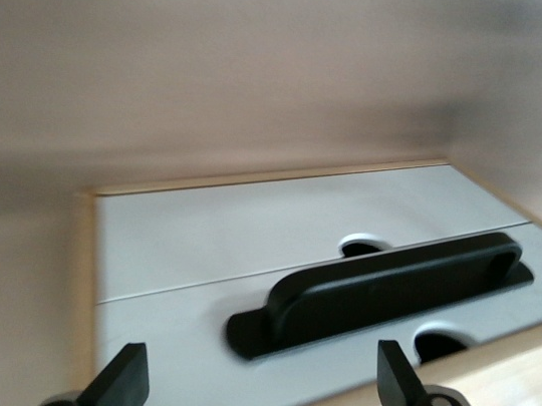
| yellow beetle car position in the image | yellow beetle car not visible |
